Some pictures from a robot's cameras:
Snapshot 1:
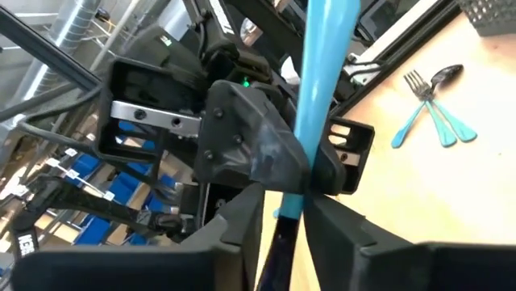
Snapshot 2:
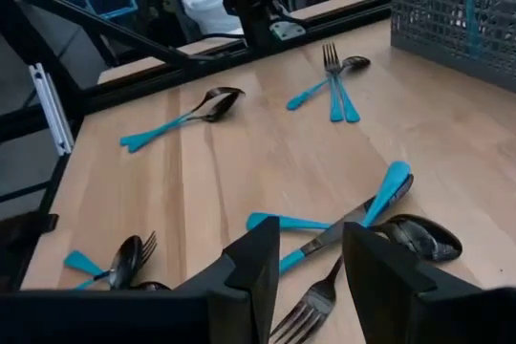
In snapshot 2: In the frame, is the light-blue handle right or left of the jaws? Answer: right
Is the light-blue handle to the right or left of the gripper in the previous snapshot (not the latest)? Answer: right
